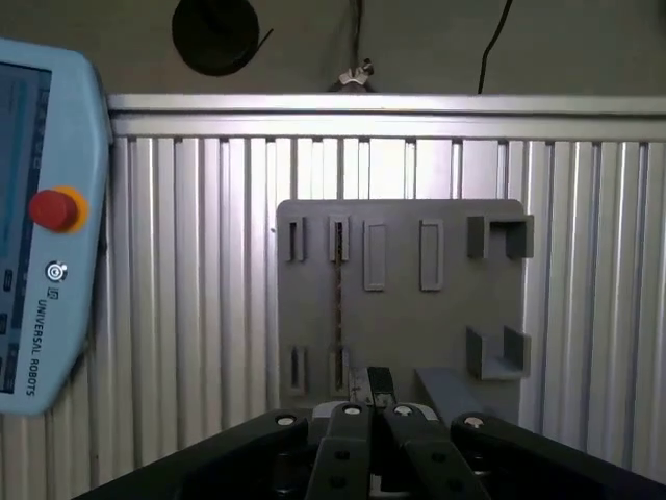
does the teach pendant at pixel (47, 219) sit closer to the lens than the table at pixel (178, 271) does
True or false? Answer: true
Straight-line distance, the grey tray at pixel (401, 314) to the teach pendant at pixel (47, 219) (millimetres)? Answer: 283 millimetres
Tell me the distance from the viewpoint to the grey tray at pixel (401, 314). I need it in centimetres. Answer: 34.8 centimetres
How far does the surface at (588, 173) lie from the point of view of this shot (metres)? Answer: 0.347 metres
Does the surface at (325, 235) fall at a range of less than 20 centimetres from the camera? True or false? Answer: false
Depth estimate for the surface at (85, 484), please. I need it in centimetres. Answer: 36.5 centimetres
